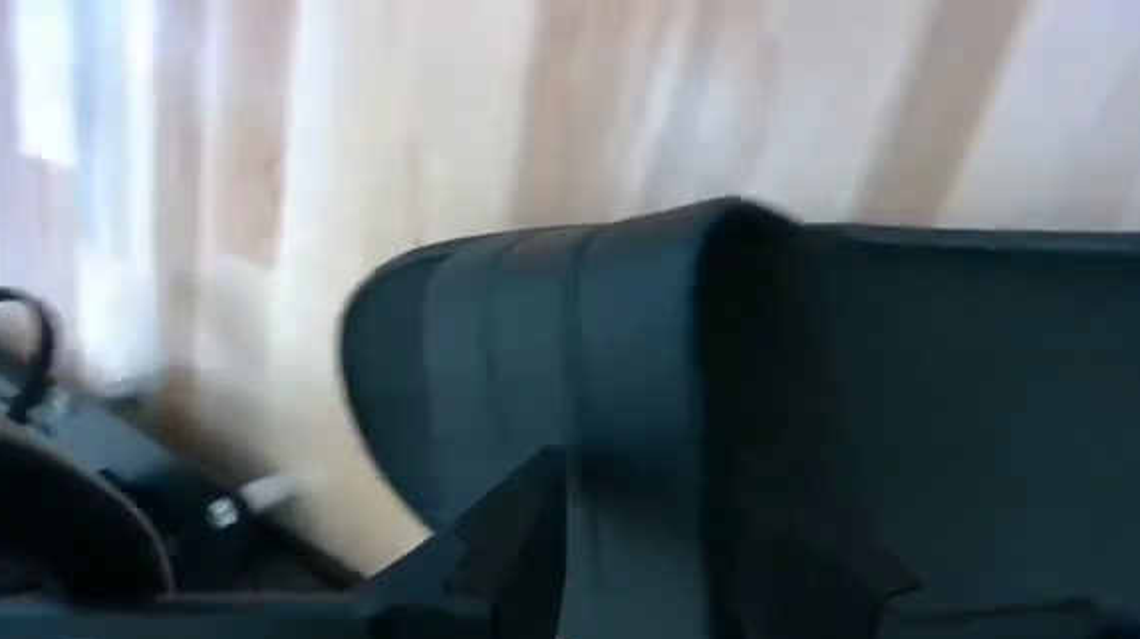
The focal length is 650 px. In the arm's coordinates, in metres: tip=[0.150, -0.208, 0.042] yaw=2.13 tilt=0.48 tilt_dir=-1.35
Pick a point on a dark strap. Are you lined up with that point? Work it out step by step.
Dark strap: pixel (743, 397)
Where the gripper would land: (646, 474)
Gap right in the image ~ 0.005 m
Gap up in the image ~ 0.002 m
Image right, in the arm's axes = (cos(yaw), sin(yaw)) = (cos(2.13), sin(2.13)) = (-0.531, 0.848)
Image up, in the arm's axes = (-sin(yaw), cos(yaw)) = (-0.848, -0.531)
Move = gap right * image right + gap up * image up = 0.005 * (-0.531, 0.848) + 0.002 * (-0.848, -0.531) = (-0.004, 0.003) m
New position = tip + move = (0.150, -0.208) + (-0.004, 0.003) = (0.146, -0.205) m
Distance to move = sqrt((-0.004)**2 + 0.003**2) = 0.005 m
Lined up (within 0.02 m)? 0.005 < 0.02, so yes
